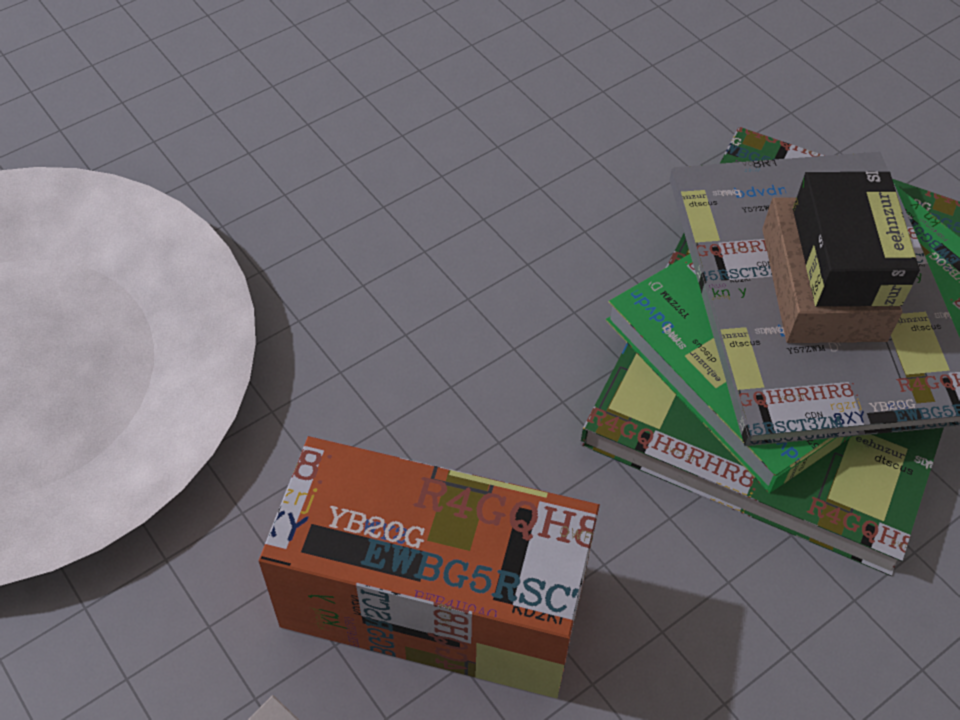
For this image, determine the depth of the box at (429, 564).
49 centimetres.
Can you tell how far the point at (870, 389) is from the camera?
57 centimetres.
Give me the depth of the point at (257, 546).
57 centimetres.
Distance of the book at (808, 373) from the lens?
58 centimetres.
Camera-to-point at (162, 228) range?
66 centimetres.
